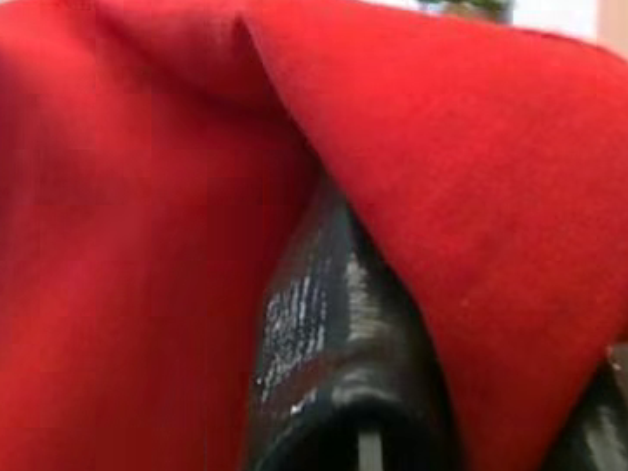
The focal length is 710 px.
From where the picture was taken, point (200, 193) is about 8.5 cm away.
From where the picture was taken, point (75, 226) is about 8.6 cm away.
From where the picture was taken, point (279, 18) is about 6.7 cm away.
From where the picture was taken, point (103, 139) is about 8.7 cm away.
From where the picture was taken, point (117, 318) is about 8.0 cm away.
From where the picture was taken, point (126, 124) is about 8.8 cm away.
